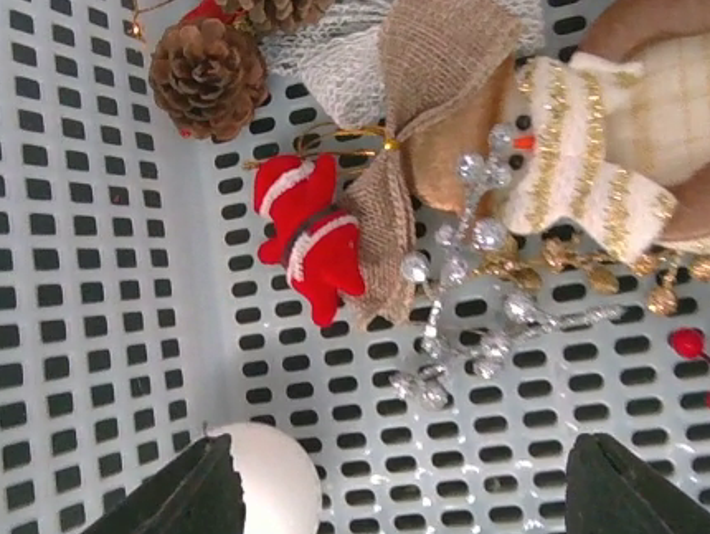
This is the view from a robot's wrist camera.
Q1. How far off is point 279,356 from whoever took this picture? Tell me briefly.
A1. About 230 millimetres.

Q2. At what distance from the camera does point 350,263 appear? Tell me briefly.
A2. 202 millimetres or so.

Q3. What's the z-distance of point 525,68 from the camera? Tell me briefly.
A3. Point 525,68 sits about 193 millimetres away.

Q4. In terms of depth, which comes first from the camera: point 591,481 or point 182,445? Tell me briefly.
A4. Point 591,481 sits closer.

